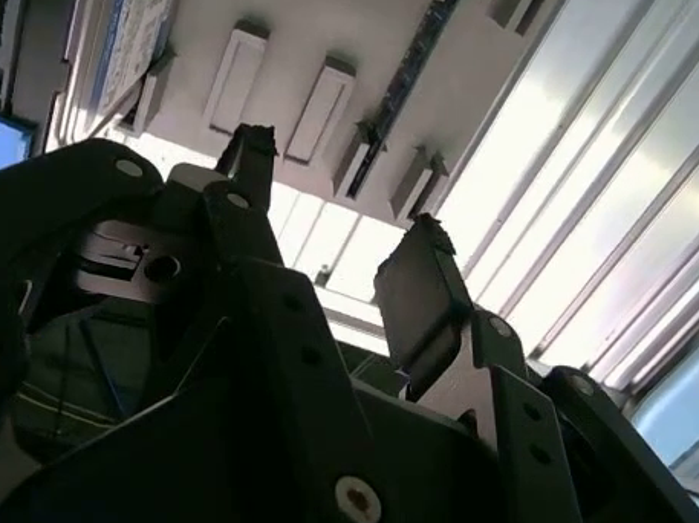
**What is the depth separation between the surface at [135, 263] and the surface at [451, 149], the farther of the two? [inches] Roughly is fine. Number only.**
9

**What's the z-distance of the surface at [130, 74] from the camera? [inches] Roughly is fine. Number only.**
9

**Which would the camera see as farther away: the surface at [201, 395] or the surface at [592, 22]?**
surface at [592, 22]

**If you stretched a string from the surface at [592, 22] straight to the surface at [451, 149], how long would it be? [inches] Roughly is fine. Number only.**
4

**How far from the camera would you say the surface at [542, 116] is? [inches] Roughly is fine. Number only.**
13

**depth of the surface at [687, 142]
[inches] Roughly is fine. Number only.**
14

